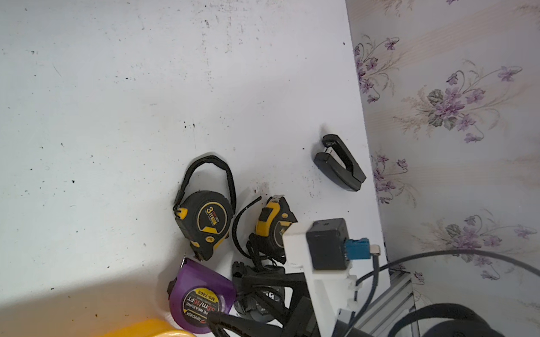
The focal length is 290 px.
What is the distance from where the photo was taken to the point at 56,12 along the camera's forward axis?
0.259 meters

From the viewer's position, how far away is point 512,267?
1.807 feet

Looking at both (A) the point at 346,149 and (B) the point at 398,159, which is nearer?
(A) the point at 346,149

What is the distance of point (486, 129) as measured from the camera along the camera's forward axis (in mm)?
536

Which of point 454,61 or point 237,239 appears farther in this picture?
point 454,61

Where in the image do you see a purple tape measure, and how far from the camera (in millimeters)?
(200, 299), 294 millimeters

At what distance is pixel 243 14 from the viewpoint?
40.9 cm

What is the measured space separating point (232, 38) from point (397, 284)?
0.565 m

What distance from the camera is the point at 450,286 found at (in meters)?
0.629

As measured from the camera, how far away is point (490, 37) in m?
0.510

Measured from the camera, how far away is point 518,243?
53.9 cm

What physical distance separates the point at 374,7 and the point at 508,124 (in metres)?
0.296

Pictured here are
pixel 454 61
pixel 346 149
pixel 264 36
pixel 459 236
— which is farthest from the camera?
pixel 459 236

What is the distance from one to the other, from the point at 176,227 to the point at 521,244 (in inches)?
21.92

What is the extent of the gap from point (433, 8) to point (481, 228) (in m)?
0.363

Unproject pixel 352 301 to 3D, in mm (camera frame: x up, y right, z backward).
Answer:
(-99, 63, -233)

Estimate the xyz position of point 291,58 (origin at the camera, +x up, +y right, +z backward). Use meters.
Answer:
(0.155, 0.027, -0.465)

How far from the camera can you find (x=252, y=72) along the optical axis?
41.5 centimetres
